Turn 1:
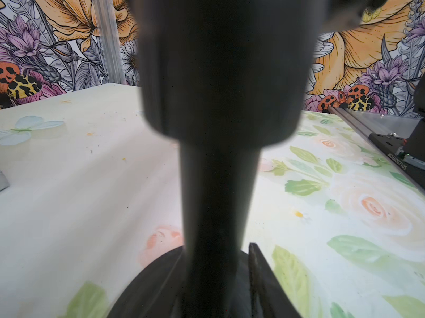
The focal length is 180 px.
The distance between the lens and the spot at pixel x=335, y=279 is 13 cm.
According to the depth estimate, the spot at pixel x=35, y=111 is 37 cm from the camera.
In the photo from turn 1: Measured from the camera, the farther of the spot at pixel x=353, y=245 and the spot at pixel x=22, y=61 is the spot at pixel x=22, y=61.
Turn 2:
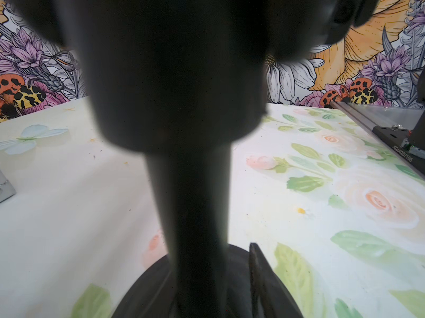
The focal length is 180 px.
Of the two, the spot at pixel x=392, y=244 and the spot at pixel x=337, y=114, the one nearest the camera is the spot at pixel x=392, y=244.
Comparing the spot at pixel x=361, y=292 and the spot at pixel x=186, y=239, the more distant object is the spot at pixel x=361, y=292.
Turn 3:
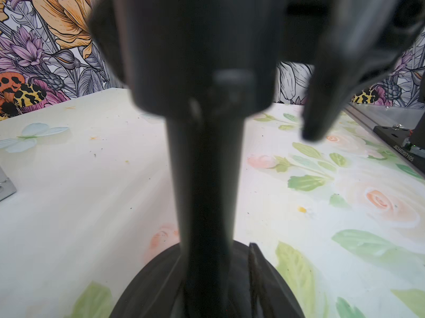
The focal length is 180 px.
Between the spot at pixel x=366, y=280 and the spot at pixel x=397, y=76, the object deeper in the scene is the spot at pixel x=397, y=76.
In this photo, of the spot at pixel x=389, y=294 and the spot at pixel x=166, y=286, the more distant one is the spot at pixel x=389, y=294.
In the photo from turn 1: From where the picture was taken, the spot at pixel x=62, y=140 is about 29 cm away.
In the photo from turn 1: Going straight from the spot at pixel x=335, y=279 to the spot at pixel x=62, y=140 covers 38 cm.
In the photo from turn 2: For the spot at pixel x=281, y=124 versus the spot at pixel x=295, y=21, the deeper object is the spot at pixel x=281, y=124.
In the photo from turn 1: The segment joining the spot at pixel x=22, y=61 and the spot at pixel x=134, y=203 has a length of 48 cm.
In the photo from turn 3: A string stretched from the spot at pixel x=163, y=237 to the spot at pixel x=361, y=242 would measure 17 cm.
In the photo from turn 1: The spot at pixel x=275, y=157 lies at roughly 27 cm from the camera.
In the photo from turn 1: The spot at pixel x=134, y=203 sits 19 cm from the camera.
